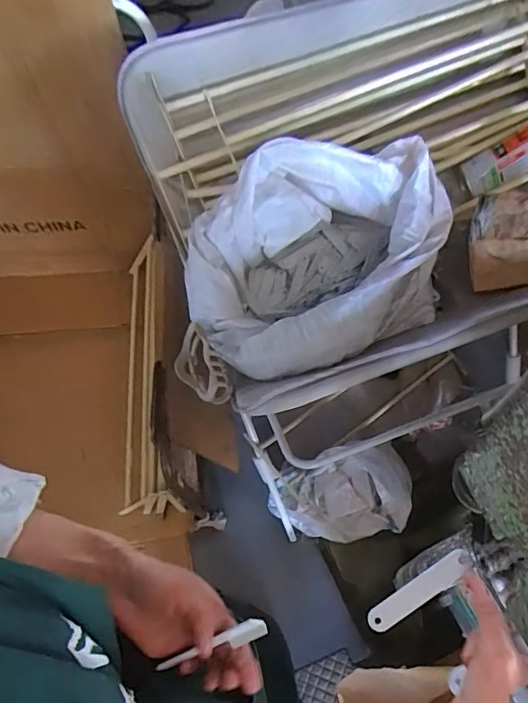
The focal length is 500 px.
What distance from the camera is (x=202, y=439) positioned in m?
1.01

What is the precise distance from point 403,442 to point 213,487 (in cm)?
56.9

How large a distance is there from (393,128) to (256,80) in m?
0.24

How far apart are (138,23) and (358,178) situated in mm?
580

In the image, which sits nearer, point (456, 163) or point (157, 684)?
point (157, 684)

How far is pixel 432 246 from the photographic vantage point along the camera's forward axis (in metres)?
0.71

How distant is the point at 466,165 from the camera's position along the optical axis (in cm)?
88.2

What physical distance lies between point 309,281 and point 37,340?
1015mm

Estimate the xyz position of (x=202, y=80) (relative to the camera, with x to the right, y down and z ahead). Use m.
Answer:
(-0.087, -0.424, 0.934)

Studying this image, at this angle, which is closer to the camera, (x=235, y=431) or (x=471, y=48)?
(x=471, y=48)

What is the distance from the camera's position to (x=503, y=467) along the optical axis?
151 mm

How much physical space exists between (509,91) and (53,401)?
4.544 ft

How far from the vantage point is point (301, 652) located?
1179mm

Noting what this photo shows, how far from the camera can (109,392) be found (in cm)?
157.0

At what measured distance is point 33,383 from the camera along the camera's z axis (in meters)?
1.58

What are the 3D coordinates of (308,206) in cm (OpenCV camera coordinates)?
(6.5, -18.1, 70.3)

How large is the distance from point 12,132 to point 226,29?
576 mm

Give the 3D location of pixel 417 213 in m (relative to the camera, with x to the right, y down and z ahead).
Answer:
(0.213, -0.181, 0.707)

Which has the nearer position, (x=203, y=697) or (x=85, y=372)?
(x=203, y=697)

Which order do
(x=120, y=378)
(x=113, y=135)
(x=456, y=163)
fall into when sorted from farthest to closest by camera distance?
(x=120, y=378) > (x=113, y=135) > (x=456, y=163)

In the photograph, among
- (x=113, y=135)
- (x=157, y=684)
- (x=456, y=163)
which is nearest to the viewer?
(x=157, y=684)

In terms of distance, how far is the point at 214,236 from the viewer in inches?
28.89

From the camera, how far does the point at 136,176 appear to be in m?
1.38
